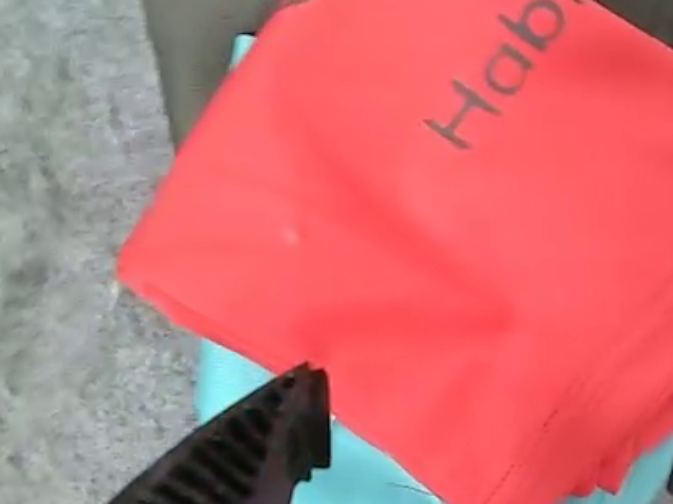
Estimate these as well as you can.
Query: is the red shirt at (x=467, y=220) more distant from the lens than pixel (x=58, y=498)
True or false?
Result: False
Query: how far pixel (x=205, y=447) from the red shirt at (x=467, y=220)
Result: Approx. 10.7 centimetres
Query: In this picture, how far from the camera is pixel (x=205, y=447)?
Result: Approx. 10.5 centimetres
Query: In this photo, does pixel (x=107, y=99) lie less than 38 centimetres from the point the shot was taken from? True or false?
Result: True
